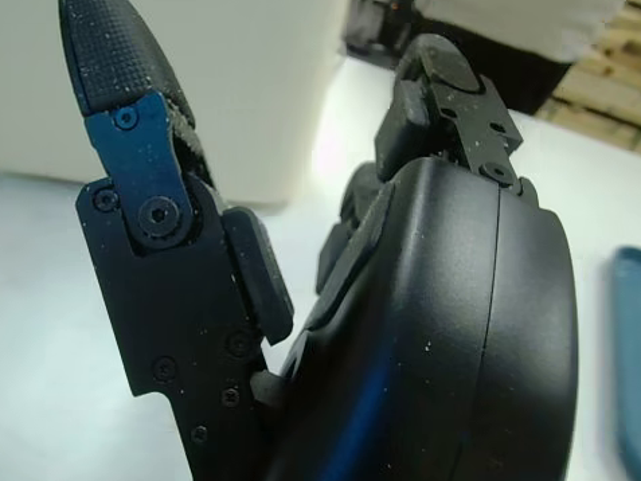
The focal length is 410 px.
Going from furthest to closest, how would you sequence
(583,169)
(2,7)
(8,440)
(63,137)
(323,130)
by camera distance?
(583,169) > (323,130) > (63,137) > (2,7) > (8,440)

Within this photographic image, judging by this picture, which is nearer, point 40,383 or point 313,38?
point 40,383

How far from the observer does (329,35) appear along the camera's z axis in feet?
0.686

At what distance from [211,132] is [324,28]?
0.079 m

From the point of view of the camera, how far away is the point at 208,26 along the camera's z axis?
186 millimetres

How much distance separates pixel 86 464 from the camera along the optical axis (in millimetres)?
152

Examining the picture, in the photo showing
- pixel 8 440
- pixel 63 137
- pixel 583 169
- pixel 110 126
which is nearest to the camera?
pixel 110 126

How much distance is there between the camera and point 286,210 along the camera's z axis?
267 mm

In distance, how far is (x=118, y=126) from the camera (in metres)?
0.065

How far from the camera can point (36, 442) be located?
153mm

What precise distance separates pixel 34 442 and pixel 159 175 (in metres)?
0.154

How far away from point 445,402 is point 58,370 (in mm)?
187

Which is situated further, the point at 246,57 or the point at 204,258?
the point at 246,57

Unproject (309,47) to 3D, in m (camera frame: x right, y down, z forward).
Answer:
(-0.006, -0.095, 0.204)

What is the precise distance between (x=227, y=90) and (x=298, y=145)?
0.055 m

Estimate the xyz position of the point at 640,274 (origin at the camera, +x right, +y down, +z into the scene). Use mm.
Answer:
(290, 32, 385)

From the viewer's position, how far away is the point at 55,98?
0.221 m

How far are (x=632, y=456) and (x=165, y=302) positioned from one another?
11.29 inches

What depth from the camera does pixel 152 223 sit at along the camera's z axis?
0.217ft

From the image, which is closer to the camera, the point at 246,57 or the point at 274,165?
the point at 246,57

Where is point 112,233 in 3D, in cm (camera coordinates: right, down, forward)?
(-3.5, -0.1, 6.6)

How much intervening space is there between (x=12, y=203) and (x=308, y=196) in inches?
7.44

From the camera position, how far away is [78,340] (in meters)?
0.188
